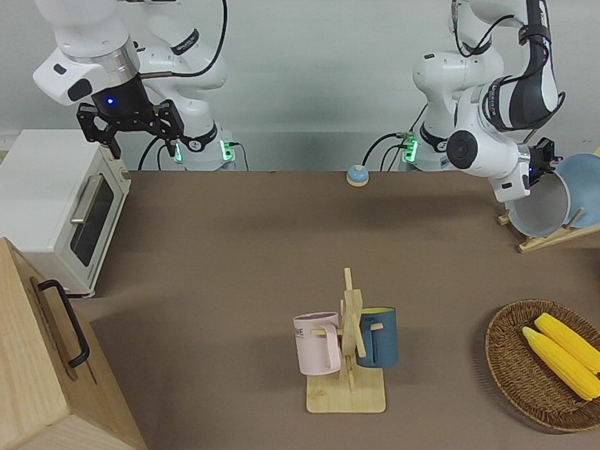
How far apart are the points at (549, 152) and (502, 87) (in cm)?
26.8
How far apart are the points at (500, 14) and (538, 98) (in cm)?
19.9
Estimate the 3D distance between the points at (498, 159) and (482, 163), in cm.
4.0
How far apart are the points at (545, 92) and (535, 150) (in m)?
0.204
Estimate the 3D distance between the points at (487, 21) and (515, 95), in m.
0.205
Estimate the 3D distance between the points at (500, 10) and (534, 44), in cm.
10.8
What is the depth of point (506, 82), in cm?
76.8
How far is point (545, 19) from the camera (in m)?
0.762
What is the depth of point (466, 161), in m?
0.794
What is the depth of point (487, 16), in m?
0.822
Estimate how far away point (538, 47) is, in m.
0.738
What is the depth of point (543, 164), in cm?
95.4
